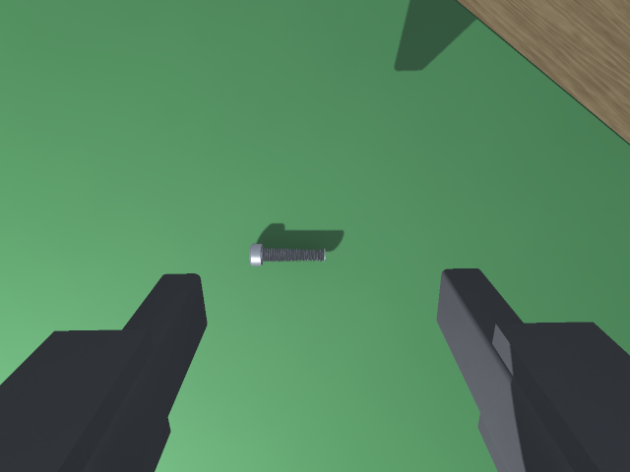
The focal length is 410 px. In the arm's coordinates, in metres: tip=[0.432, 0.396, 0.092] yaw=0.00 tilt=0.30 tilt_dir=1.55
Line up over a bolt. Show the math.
Bolt: at (283, 255)
Going straight down, the gripper lands at: (319, 261)
Offset right in the image ≈ -0.021 m
Offset up in the image ≈ 0.005 m
Image right, in the arm's axes = (cos(yaw), sin(yaw)) = (cos(0.00), sin(0.00)) = (1.000, 0.000)
Image up, in the arm's axes = (-sin(yaw), cos(yaw)) = (0.000, 1.000)
Move = offset right × image right + offset up × image up = -0.021 × (1.000, 0.000) + 0.005 × (0.000, 1.000) = (-0.021, 0.005) m
New position = tip + move = (0.432, 0.396) + (-0.021, 0.005) = (0.411, 0.401) m
Distance to move = √((-0.021)² + 0.005²) = 0.022 m
Already lined up (within 0.02 m)? 0.022 ≥ 0.02, so no
